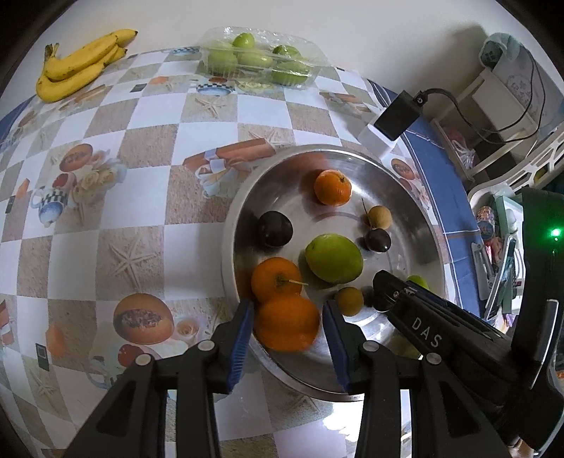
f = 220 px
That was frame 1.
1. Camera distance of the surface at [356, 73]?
Roughly 14.2 inches.
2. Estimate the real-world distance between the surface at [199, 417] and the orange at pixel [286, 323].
Roughly 2.8 inches.
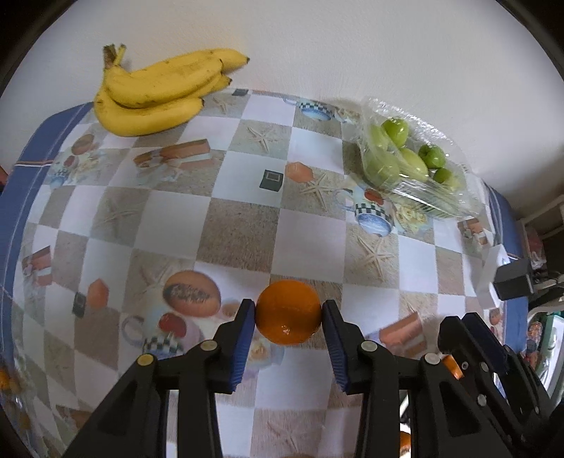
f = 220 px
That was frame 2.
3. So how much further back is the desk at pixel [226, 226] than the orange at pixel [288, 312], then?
Roughly 3.2 inches.
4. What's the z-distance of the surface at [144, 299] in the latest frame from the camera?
Roughly 6.3 inches.
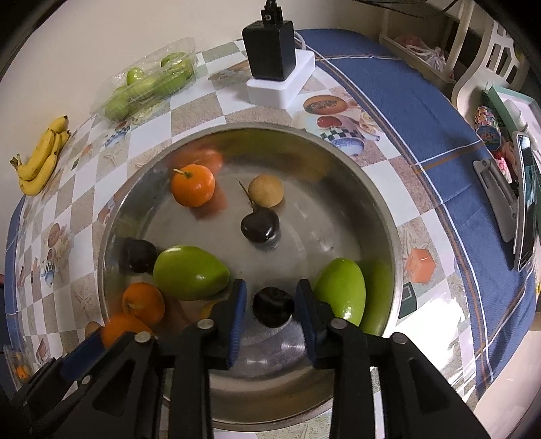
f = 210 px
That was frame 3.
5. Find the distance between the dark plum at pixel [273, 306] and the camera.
Roughly 4.6 inches.
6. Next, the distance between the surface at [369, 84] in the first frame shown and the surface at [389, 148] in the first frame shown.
Roughly 10.1 inches.
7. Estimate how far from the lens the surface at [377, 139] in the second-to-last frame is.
Roughly 8.0 inches.
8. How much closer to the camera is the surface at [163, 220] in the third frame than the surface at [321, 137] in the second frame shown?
2.9 inches.
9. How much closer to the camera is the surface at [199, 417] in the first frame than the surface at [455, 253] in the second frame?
7.6 inches.
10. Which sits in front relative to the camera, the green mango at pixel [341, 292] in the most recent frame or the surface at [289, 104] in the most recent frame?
The green mango at pixel [341, 292] in the most recent frame.
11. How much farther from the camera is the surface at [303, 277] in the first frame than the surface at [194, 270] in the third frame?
2.3 inches.
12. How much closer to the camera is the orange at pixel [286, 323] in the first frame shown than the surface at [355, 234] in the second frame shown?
4.0 inches.
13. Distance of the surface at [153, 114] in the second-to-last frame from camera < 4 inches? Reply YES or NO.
NO.
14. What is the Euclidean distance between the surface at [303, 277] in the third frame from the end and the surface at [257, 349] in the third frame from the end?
Roughly 3.1 inches.
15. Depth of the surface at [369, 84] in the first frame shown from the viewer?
Roughly 14.1 inches.
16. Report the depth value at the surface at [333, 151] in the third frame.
Roughly 5.6 inches.
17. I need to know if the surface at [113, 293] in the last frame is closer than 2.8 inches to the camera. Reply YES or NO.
NO.
